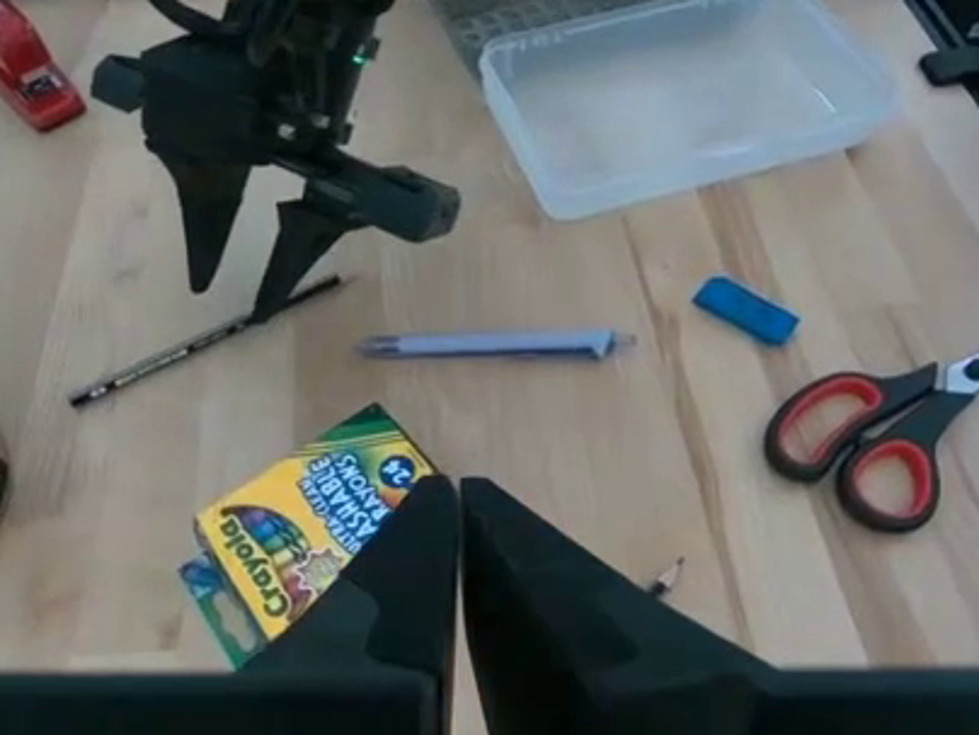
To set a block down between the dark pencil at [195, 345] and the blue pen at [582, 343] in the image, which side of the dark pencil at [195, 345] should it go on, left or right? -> right
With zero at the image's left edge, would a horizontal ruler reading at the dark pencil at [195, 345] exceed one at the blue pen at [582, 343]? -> no
